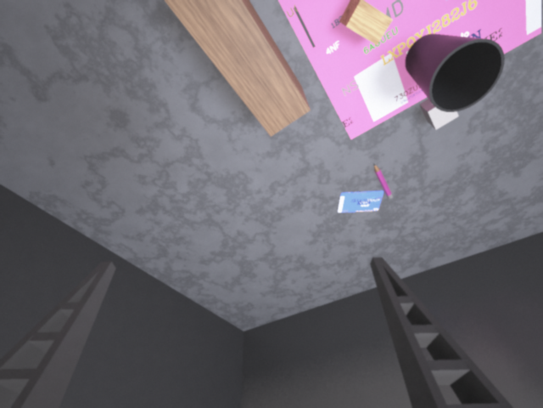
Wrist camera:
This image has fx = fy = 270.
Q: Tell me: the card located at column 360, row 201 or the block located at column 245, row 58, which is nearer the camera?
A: The block.
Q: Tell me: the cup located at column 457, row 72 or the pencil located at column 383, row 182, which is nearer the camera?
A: The cup.
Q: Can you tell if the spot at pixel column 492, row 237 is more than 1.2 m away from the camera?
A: Nope.
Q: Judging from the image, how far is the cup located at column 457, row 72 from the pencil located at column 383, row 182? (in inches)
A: 8.3 in.
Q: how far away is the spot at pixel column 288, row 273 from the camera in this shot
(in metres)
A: 0.721 m.
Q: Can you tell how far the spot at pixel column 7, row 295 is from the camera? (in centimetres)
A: 44.2 cm.
